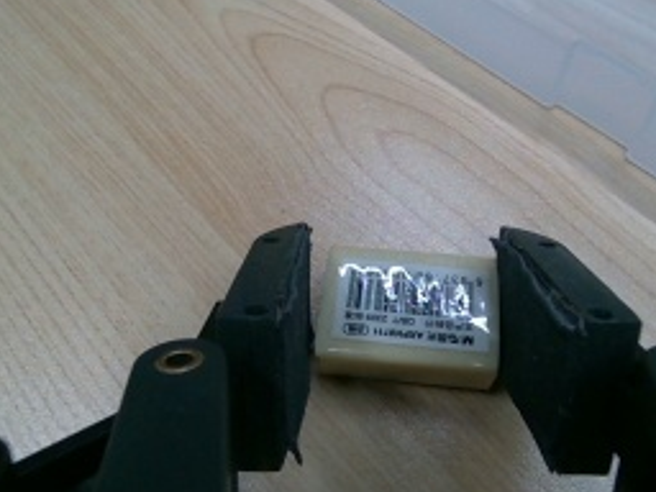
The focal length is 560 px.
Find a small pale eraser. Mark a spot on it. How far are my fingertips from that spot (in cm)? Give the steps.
Where the fingertips would meet: pixel (401, 285), depth ~ 11.2 cm
Small pale eraser: pixel (408, 303), depth ~ 9.1 cm
Ahead = object depth - fingertip depth = 9.1 - 11.2 = -2.1 cm
Right of the fingertips ~ -0.1 cm
Down from the fingertips ~ 0.2 cm
Total distance = sqrt(ahead**2 + right**2 + down**2) = sqrt((-2.1)**2 + (-0.1)**2 + 0.2**2) = 2.1 cm
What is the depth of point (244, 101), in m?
0.143
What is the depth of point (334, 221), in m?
0.124
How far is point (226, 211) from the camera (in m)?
0.126
